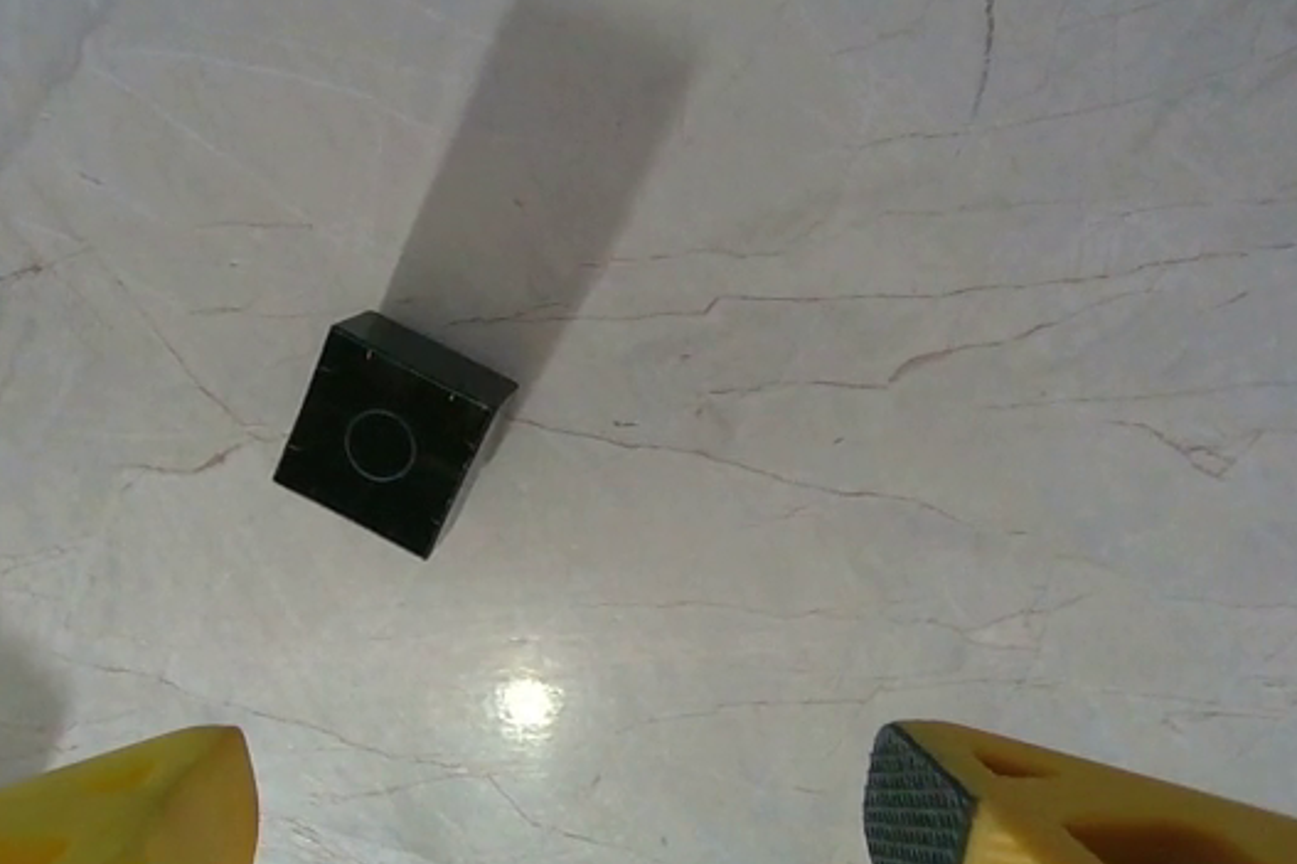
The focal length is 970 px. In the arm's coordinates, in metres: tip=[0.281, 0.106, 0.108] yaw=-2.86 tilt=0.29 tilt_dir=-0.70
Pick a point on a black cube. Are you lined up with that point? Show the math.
Black cube: at (395, 436)
Going straight down, the gripper lands at: (643, 487)
Offset right in the image ≈ -0.042 m
Offset up in the image ≈ 0.014 m
Image right, in the arm's axes = (cos(yaw), sin(yaw)) = (cos(-2.86), sin(-2.86)) = (-0.961, -0.278)
Image up, in the arm's axes = (-sin(yaw), cos(yaw)) = (0.278, -0.961)
Move = offset right * image right + offset up * image up = -0.042 * (-0.961, -0.278) + 0.014 * (0.278, -0.961) = (0.044, -0.002) m
Target = tip + move = (0.281, 0.106) + (0.044, -0.002) = (0.325, 0.104) m
Distance to move = sqrt(0.044^2 + (-0.002)^2) = 0.044 m
Lined up (within 0.02 m)? 0.044 >= 0.02, so no
